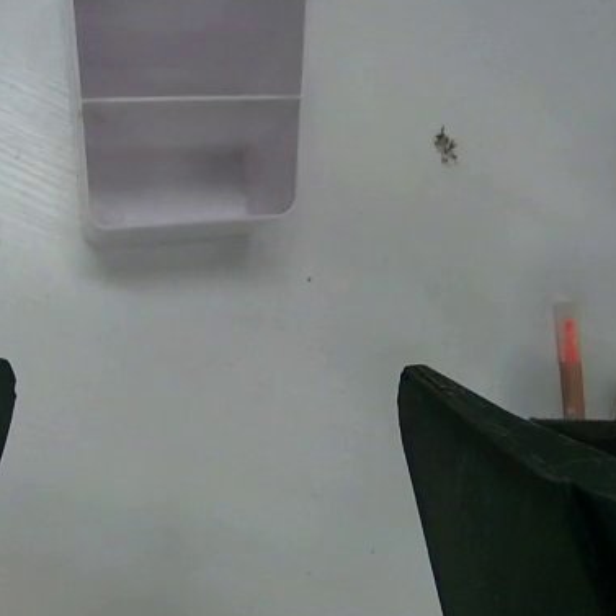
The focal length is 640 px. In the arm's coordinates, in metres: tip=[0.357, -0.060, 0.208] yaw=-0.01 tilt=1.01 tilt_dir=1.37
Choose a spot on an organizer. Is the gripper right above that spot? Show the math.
Organizer: pixel (187, 15)
Spot straight below the gripper: (111, 368)
Offset right in the picture ≈ 0.022 m
Offset up in the picture ≈ 0.158 m
Picture right, in the arm's axes = (cos(yaw), sin(yaw)) = (cos(-0.01), sin(-0.01)) = (1.000, -0.010)
Picture up, in the arm's axes = (-sin(yaw), cos(yaw)) = (0.010, 1.000)
Move = offset right × picture right + offset up × picture up = 0.022 × (1.000, -0.010) + 0.158 × (0.010, 1.000) = (0.024, 0.158) m
Goal = tip + move = (0.357, -0.060) + (0.024, 0.158) = (0.381, 0.098) m
Distance to move = √(0.024² + 0.158²) = 0.160 m
Lined up (within 0.02 m)? 0.160 ≥ 0.02, so no
